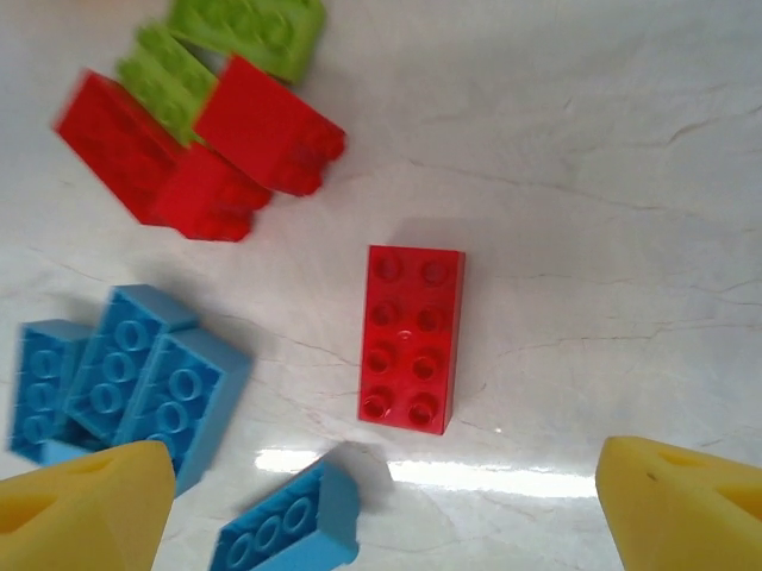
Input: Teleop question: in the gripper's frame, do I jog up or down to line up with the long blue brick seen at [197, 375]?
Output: It's down.
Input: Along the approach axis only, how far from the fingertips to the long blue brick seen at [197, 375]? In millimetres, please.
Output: The long blue brick seen at [197, 375]: 83 mm.
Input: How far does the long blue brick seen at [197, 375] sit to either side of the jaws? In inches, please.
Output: It's 2.9 in left.
